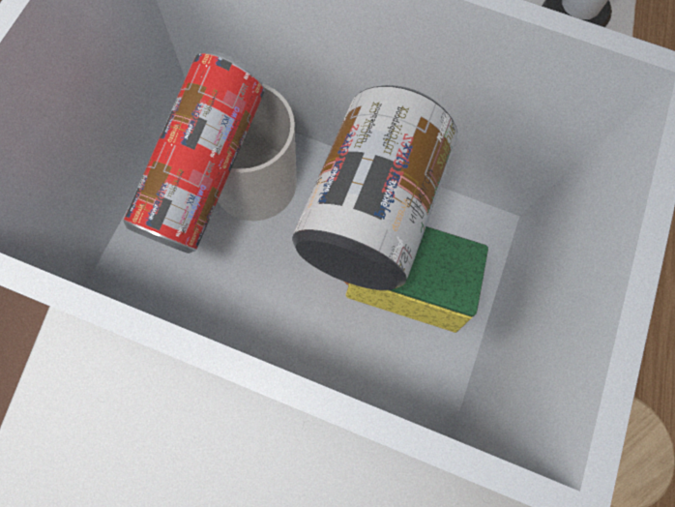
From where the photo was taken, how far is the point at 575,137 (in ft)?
1.212

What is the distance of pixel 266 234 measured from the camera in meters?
0.477

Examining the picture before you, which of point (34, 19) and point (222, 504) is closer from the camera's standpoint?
point (34, 19)

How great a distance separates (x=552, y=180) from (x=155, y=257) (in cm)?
35.6

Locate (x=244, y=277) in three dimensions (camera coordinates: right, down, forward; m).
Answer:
(-0.087, 0.022, 0.463)

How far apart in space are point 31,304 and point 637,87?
138.0 cm

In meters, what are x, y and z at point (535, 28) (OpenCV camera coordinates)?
(0.114, -0.130, 0.299)

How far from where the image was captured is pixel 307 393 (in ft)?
0.745

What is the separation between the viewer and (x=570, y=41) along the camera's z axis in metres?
0.298

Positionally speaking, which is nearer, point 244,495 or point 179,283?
point 244,495

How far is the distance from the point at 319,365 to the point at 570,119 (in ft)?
0.900

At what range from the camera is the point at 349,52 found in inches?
14.74

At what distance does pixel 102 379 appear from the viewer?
433mm

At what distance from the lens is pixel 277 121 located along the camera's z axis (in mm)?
444

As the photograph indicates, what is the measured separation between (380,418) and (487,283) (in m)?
0.281

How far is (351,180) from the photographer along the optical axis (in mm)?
286

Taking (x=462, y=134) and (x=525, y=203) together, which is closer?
(x=462, y=134)
